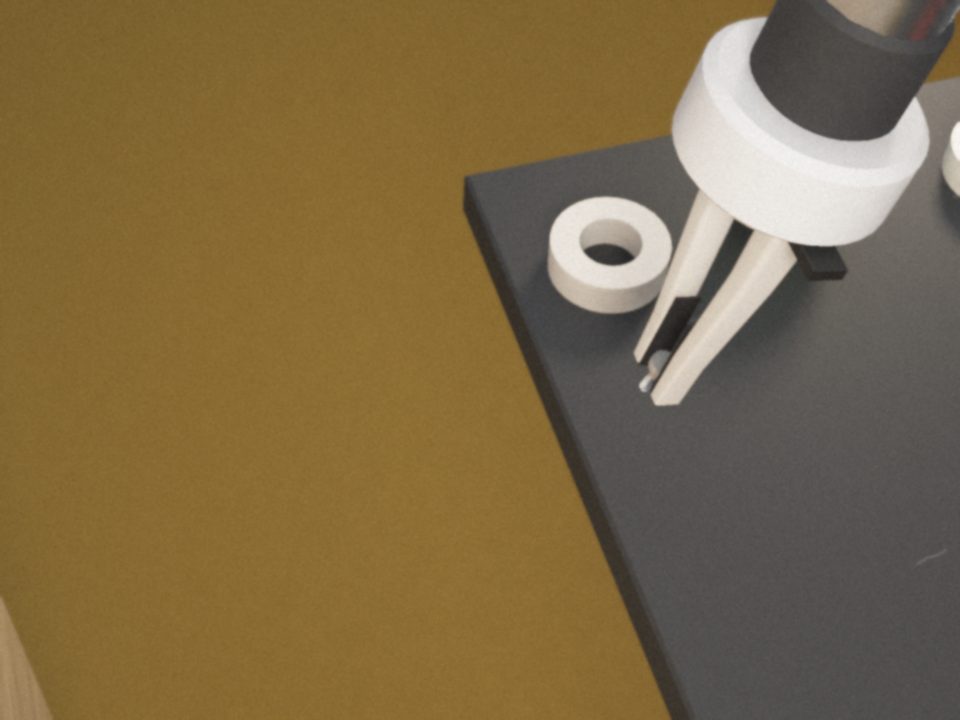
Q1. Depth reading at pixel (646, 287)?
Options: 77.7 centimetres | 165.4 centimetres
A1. 77.7 centimetres

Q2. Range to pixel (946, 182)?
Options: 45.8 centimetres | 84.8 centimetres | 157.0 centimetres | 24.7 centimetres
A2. 84.8 centimetres

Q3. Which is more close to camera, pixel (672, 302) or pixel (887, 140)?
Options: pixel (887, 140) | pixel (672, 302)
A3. pixel (887, 140)

